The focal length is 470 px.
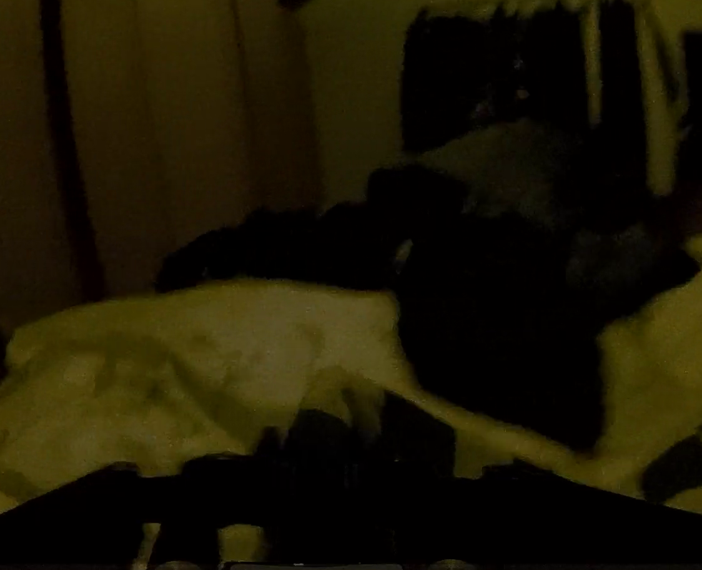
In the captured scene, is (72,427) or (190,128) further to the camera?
(190,128)

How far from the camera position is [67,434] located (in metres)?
0.21

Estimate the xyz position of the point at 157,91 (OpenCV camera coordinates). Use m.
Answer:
(-0.620, -0.652, 1.340)

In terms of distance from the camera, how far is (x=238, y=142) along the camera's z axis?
5.342 feet

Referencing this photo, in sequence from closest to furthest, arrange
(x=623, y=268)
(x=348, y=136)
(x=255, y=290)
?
(x=255, y=290) → (x=623, y=268) → (x=348, y=136)

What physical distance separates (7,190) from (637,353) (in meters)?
1.39

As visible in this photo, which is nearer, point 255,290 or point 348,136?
point 255,290

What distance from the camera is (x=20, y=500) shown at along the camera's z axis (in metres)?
0.17

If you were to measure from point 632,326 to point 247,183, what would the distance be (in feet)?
4.74

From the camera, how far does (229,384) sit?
0.836 ft

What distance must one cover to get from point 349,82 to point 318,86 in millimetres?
250

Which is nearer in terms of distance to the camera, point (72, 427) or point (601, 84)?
point (72, 427)

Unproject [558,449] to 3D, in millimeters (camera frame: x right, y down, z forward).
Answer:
(156, 118, 306)

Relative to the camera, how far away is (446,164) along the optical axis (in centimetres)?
59.6

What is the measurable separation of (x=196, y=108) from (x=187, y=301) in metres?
1.36

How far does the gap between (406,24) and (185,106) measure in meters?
1.45

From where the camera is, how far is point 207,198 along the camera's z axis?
1.56 m

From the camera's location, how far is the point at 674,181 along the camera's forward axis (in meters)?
1.51

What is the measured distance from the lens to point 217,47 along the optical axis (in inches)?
58.84

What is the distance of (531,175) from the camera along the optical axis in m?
0.62

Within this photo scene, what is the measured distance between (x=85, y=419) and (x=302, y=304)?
191 millimetres

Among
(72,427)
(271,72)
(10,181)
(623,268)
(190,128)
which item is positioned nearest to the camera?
(72,427)

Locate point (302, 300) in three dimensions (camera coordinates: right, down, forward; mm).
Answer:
(-39, 12, 372)
